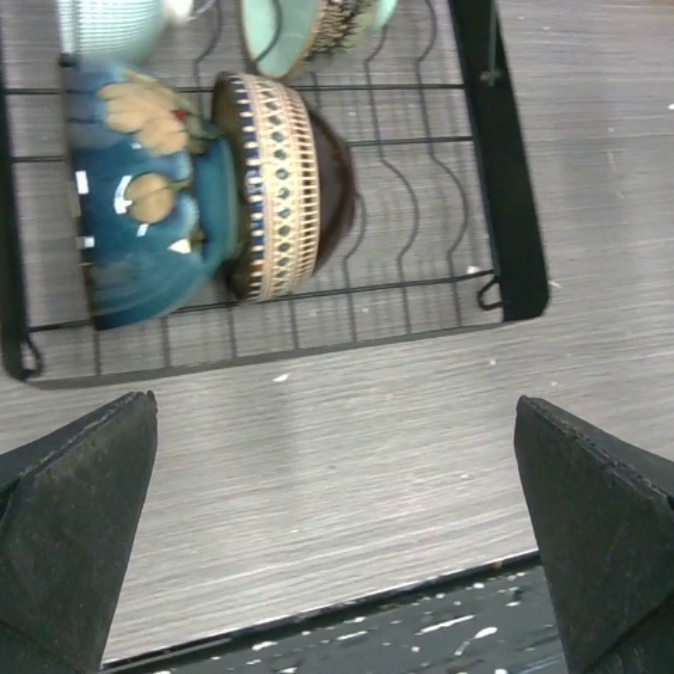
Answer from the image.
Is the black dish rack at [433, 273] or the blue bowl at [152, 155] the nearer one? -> blue bowl
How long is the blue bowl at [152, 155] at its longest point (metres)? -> 0.097
